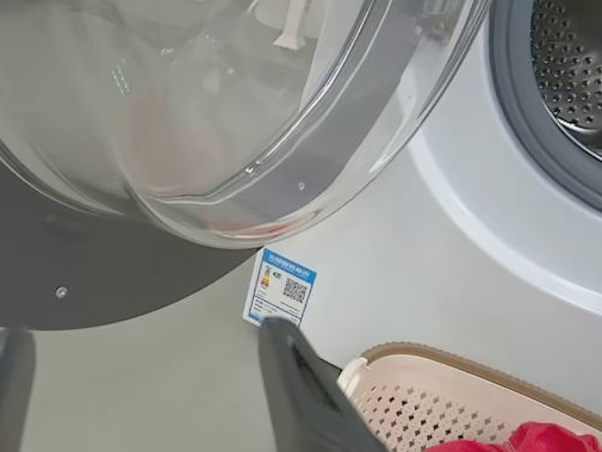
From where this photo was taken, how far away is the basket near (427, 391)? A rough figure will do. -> 58 cm
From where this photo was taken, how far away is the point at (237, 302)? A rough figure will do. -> 74 cm
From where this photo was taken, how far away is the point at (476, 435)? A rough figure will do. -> 59 cm
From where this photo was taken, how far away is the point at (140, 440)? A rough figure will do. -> 55 cm
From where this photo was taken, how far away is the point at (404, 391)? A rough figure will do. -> 58 cm
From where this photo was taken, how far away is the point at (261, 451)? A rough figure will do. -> 58 cm
